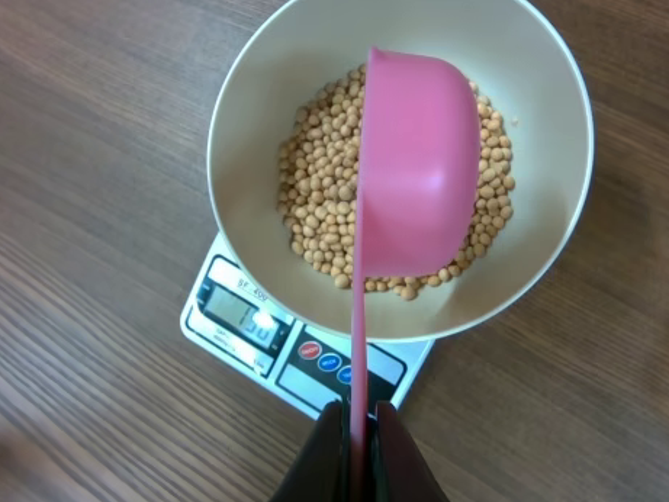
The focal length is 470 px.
camera range to the point at x=70, y=272: 14.2 inches
the point at x=592, y=449 / the point at x=70, y=272 distance: 14.7 inches
the point at x=13, y=108 distance to camera: 15.2 inches
farther one between the point at x=23, y=247 and the point at x=659, y=449: the point at x=23, y=247
